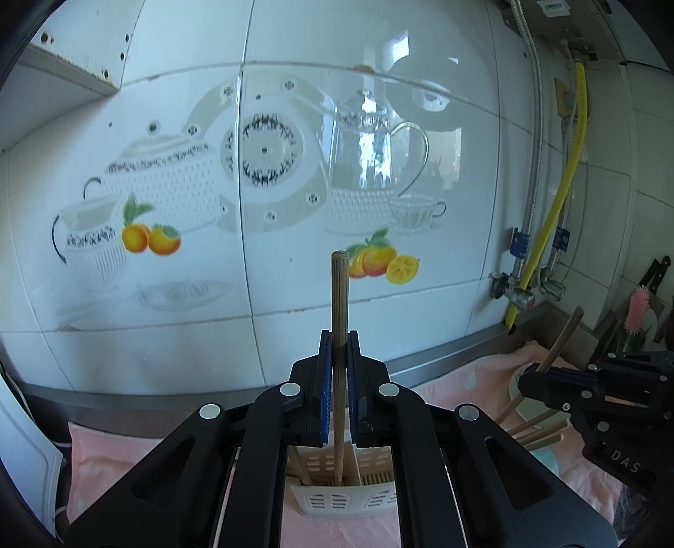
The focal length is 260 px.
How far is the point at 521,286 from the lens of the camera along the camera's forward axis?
0.400 metres

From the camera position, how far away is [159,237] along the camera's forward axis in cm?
19.7

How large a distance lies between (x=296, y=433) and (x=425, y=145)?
285mm

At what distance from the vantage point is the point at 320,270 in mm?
267

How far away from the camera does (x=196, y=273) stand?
0.223 m

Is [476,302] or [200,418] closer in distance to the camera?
[200,418]

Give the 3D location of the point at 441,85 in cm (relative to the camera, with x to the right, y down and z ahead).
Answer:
(11.7, -21.7, 22.7)

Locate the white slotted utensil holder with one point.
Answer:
(337, 499)

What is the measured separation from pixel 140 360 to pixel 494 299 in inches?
21.33

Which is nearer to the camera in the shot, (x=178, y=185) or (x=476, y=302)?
(x=178, y=185)

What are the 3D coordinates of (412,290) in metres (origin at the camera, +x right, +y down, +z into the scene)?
(0.092, 0.022, 0.321)

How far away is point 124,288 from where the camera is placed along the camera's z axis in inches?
7.78

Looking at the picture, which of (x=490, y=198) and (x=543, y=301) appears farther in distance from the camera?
(x=543, y=301)

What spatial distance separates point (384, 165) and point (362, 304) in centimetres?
15.8

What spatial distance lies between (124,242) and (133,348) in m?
0.128

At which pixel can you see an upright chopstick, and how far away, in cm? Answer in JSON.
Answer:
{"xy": [340, 304], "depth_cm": 10.4}

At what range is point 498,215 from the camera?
329 mm

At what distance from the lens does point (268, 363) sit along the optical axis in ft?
0.953

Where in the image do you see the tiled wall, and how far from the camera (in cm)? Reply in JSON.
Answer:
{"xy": [295, 295], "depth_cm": 26.9}

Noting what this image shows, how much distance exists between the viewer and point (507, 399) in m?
0.372
